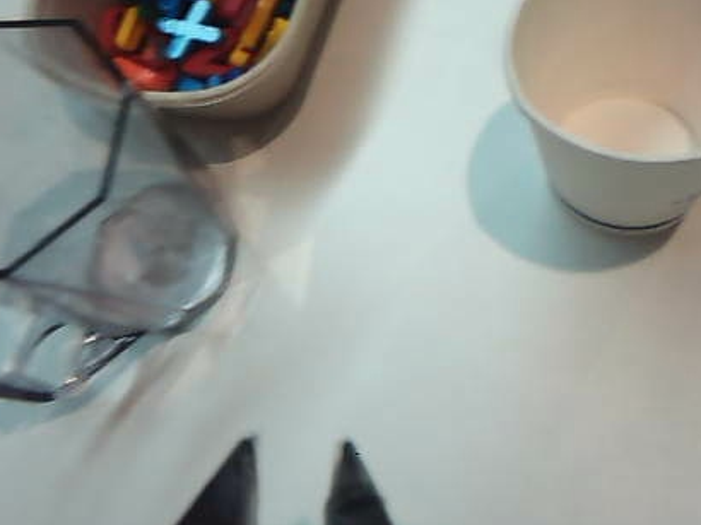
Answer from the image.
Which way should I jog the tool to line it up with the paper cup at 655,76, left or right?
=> The paper cup at 655,76? right.
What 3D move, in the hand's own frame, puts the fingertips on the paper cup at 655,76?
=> You'd move 10.5 cm to the right, 2.3 cm down and 18.3 cm forward.
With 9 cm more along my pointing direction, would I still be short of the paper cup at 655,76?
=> yes
